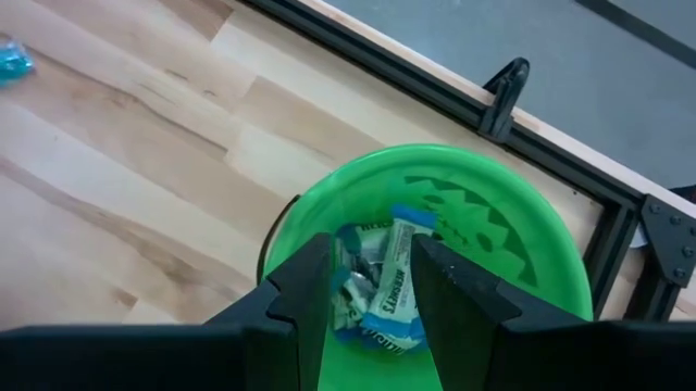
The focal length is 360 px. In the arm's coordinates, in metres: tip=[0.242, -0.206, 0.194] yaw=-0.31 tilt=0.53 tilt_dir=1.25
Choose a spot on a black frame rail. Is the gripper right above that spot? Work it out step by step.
Black frame rail: at (632, 206)
Where the gripper would land: (359, 254)
Offset right in the picture ≈ 0.241 m
Offset up in the picture ≈ 0.041 m
Picture right, in the arm's axes = (cos(yaw), sin(yaw)) = (cos(-0.31), sin(-0.31)) = (0.952, -0.305)
Picture up, in the arm's axes = (-sin(yaw), cos(yaw)) = (0.305, 0.952)
Move = offset right × picture right + offset up × picture up = 0.241 × (0.952, -0.305) + 0.041 × (0.305, 0.952) = (0.242, -0.034) m
Target = tip + move = (0.242, -0.206) + (0.242, -0.034) = (0.484, -0.240) m
Length of the move = √(0.242² + (-0.034)²) = 0.244 m
Lined up (within 0.02 m)? 0.244 ≥ 0.02, so no
